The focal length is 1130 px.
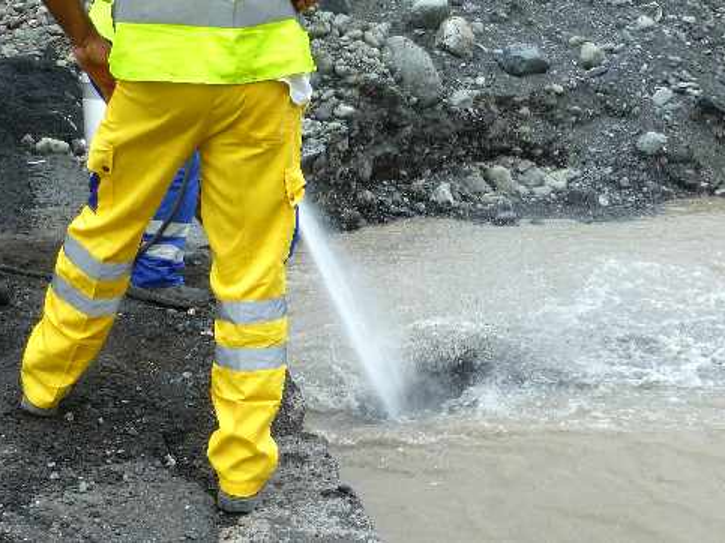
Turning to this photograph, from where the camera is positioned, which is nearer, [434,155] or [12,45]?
[434,155]

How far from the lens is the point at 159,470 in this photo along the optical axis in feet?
9.74

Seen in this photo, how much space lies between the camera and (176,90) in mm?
2627

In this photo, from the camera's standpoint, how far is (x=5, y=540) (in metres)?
2.57

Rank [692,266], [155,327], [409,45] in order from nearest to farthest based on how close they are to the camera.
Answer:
1. [155,327]
2. [692,266]
3. [409,45]

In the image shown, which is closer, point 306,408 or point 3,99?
point 306,408

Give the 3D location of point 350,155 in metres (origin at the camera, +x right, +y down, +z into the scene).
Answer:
(-0.07, -0.65, 6.39)

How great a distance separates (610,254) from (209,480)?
11.2ft

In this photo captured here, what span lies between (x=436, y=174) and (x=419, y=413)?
2.68m

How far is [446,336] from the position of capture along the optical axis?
4783mm

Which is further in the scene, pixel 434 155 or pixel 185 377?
pixel 434 155

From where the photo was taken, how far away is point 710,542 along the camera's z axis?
11.4 ft

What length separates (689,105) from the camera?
23.9 feet

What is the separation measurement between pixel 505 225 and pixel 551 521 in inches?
117

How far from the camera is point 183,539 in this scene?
8.80ft

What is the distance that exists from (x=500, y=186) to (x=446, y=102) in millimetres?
627

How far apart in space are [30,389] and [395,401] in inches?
60.8

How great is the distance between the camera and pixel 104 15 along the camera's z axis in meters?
3.39

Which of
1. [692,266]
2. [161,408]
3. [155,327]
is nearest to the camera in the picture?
[161,408]

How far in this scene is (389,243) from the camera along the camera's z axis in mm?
5976

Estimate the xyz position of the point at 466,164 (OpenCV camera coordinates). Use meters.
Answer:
(0.61, -0.63, 6.72)

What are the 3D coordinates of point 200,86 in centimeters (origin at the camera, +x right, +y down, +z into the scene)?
(-38, -43, 262)

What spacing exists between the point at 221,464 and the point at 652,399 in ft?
7.04
